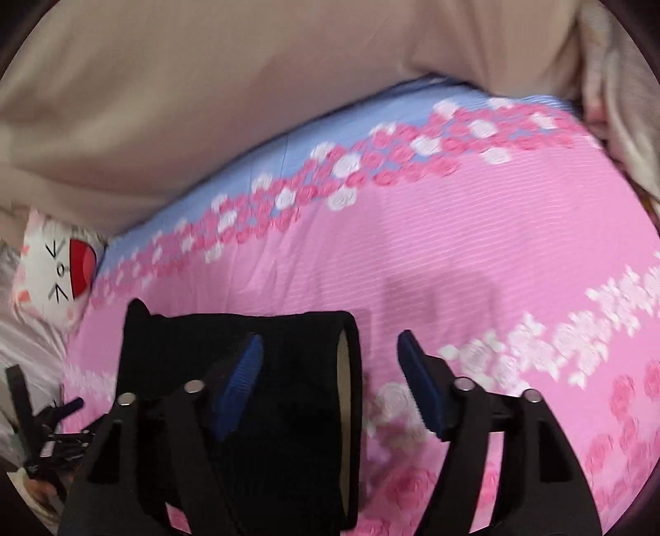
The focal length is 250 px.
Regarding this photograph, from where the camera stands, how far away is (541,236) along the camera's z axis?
0.561ft

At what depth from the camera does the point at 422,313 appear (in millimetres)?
189

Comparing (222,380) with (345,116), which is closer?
(222,380)

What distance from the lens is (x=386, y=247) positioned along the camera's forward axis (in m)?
0.231

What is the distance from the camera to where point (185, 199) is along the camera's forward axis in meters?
0.469

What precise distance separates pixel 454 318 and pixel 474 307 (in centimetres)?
1.9

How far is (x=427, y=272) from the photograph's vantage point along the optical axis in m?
0.204

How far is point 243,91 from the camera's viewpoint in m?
0.265

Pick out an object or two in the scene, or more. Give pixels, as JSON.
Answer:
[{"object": "pants", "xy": [186, 342]}]

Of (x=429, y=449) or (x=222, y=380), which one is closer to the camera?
(x=222, y=380)

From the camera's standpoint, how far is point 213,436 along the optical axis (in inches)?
2.45

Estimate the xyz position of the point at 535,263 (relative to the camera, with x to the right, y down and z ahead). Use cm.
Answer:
(17.6, -0.5, 16.4)

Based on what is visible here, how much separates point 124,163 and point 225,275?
1.016ft

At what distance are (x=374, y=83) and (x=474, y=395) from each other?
1.316 feet

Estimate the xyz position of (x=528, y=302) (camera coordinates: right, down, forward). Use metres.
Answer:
(0.158, 0.026, 0.155)

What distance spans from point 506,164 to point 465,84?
20.2cm

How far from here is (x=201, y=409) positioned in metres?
0.068
